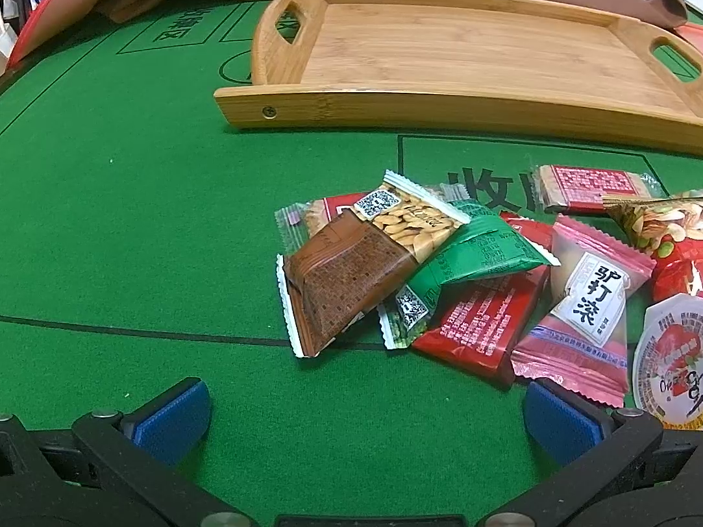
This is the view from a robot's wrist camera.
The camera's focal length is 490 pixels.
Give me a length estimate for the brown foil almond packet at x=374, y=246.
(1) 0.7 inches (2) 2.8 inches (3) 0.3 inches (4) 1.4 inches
2
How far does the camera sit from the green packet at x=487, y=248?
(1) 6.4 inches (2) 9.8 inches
1
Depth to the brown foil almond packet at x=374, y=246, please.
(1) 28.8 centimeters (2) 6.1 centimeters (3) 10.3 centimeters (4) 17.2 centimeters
4
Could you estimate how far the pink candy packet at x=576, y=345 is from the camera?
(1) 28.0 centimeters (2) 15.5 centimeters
2
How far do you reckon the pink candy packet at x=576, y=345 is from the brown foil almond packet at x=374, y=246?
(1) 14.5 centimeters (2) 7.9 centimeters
2
